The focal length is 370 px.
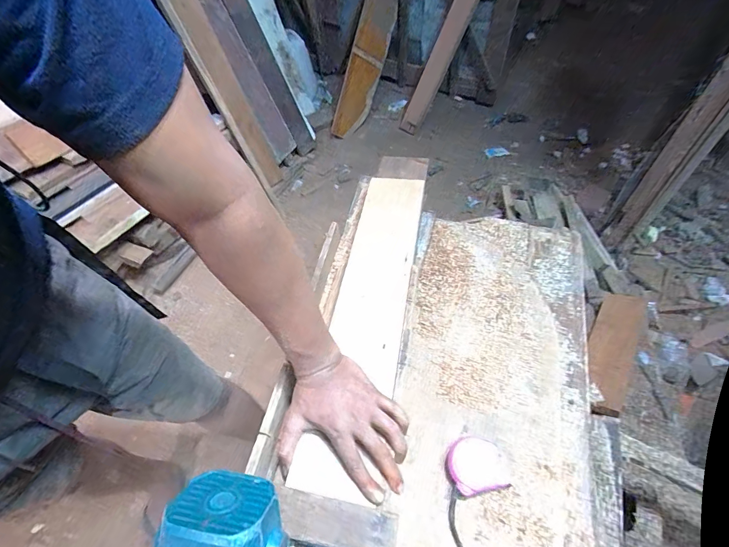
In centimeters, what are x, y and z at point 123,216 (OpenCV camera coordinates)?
(-77.3, -18.3, 119.4)

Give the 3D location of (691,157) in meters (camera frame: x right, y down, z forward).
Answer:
(0.973, -0.343, 1.105)

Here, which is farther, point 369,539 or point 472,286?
point 472,286

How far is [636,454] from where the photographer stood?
0.667 meters

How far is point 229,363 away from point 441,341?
3.027 feet

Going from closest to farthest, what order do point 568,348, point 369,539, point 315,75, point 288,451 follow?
point 369,539 → point 288,451 → point 568,348 → point 315,75

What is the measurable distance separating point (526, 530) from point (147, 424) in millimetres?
1123

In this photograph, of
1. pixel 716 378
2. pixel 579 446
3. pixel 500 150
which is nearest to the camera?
pixel 579 446

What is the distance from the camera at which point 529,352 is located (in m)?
0.618

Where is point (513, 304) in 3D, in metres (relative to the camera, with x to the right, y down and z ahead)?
(0.271, 0.057, 0.675)

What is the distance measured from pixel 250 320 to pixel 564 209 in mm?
1284

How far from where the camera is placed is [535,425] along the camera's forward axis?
54.1 cm

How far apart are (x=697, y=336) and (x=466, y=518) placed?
54.78 inches

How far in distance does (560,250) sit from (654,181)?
2.213ft

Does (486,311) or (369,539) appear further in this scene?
(486,311)

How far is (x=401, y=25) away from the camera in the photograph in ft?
7.433

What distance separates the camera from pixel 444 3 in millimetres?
2208

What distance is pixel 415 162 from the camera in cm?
83.4

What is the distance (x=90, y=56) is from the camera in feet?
0.662

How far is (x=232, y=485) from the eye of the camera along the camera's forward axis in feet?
0.905

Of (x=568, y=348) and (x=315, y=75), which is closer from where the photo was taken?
(x=568, y=348)

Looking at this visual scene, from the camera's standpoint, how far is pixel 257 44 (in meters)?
1.642

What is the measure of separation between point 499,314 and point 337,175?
55.01 inches
